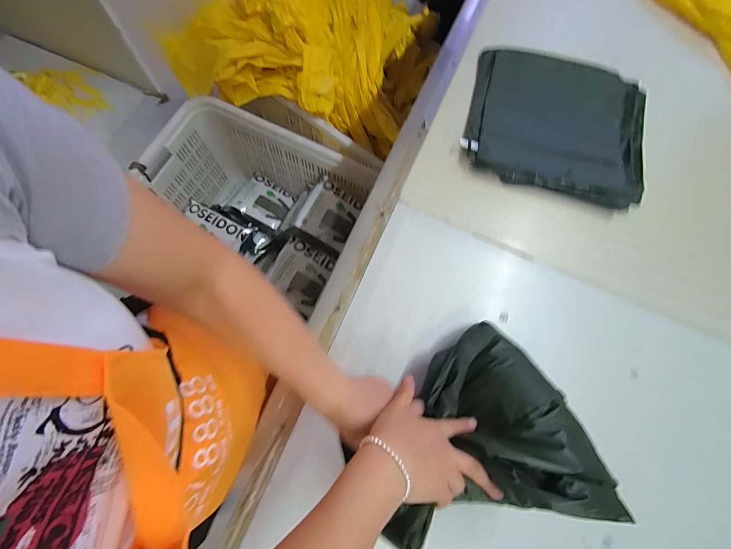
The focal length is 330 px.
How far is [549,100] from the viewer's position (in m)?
0.637

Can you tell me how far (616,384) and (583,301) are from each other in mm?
134

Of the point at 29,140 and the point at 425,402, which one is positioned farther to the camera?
the point at 425,402

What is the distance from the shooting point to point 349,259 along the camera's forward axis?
1.735 ft

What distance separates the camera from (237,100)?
3.549 feet

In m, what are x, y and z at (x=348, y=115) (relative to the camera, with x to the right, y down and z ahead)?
(-0.063, -0.604, 1.247)

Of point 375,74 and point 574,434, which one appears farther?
point 375,74

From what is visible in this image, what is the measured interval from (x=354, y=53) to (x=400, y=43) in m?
0.165

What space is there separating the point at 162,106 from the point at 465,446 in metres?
1.893

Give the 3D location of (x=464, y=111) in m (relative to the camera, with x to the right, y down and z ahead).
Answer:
(0.190, -0.313, 0.630)

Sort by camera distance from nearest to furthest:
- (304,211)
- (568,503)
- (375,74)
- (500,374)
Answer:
(568,503) → (500,374) → (304,211) → (375,74)

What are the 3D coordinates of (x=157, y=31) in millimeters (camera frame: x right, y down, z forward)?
(-733, -855, 1155)

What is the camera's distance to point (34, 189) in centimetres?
15.1

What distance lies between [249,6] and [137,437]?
1266mm

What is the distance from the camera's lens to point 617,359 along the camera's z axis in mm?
517

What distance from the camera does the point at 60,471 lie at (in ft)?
0.506

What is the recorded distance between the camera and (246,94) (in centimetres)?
107.4

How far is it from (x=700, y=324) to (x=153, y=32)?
1719mm

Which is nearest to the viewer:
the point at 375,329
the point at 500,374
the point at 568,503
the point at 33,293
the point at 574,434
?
the point at 33,293

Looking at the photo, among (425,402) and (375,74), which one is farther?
(375,74)

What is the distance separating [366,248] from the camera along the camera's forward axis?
54.6 cm

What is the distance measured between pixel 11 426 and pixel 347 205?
3.319 feet

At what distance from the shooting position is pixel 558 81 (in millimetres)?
656
